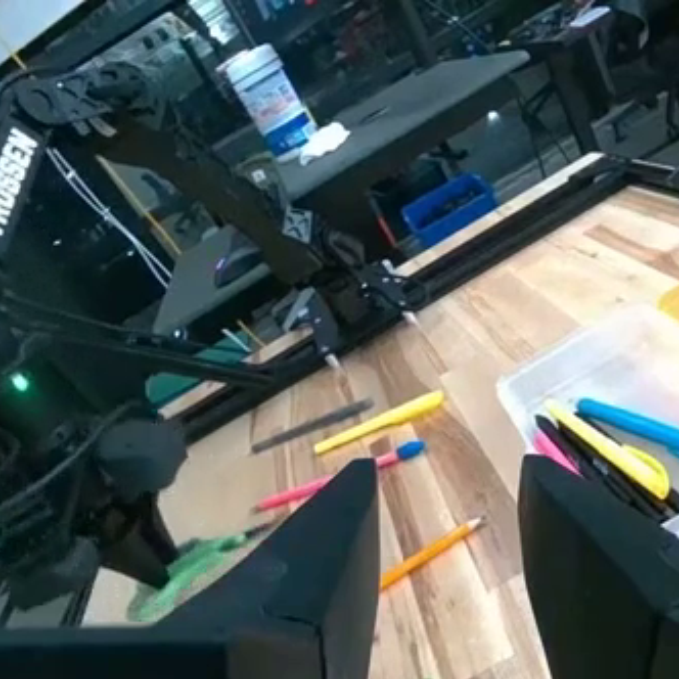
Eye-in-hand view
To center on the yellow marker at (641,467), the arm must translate right.
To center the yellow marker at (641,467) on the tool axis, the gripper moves 5.6 in to the right and 5.5 in down.
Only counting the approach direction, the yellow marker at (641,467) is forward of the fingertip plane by 9.9 in.
